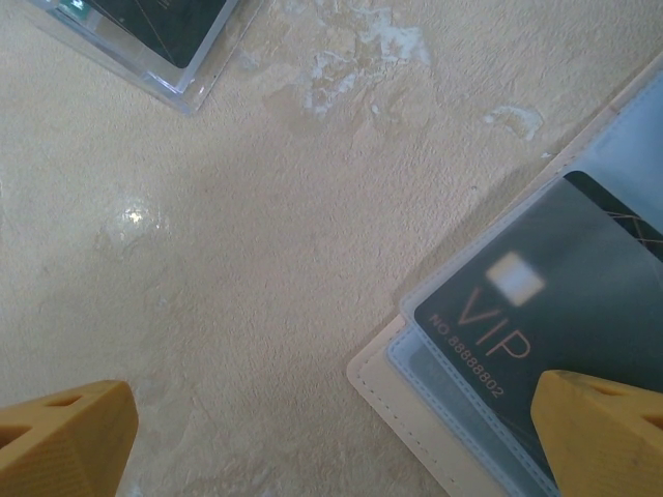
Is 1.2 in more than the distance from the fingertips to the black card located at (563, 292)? No.
